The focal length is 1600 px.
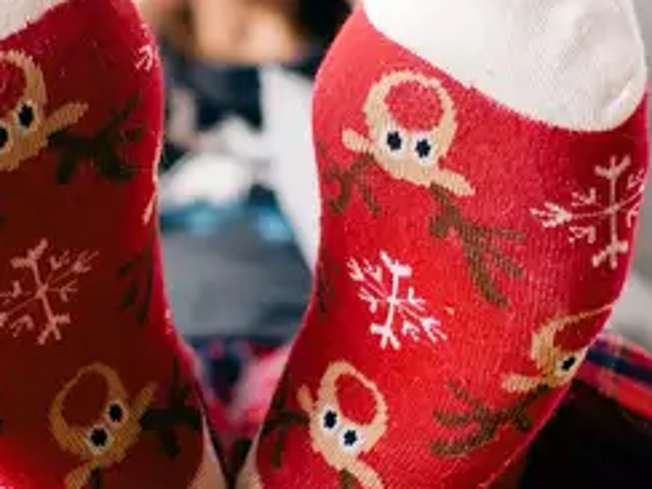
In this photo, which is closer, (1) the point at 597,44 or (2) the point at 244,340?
(1) the point at 597,44

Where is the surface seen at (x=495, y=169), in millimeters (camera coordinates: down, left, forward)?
(-23, -51, 487)

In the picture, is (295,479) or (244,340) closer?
(295,479)

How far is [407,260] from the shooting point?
1.69 ft

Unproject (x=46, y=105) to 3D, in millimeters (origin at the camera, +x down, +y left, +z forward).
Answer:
(-42, 85, 481)

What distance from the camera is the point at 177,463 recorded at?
55 centimetres

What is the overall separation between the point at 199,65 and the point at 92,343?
1.99 feet

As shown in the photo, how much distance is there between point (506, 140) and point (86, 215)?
0.13 meters

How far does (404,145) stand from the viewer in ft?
1.66

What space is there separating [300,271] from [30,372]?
48cm

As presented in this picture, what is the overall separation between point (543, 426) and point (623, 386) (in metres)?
0.07

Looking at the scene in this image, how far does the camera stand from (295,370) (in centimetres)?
57

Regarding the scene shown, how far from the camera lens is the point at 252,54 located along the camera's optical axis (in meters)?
1.15

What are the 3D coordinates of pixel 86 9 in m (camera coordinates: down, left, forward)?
(-0.07, 0.07, 0.49)

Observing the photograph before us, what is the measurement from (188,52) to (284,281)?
0.23 m

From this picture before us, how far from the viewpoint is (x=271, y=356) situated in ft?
2.35

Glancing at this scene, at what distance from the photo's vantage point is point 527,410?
51 centimetres

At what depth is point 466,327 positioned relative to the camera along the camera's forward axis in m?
0.50

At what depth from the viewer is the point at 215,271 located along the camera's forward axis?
38.0 inches

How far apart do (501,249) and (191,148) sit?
601 millimetres
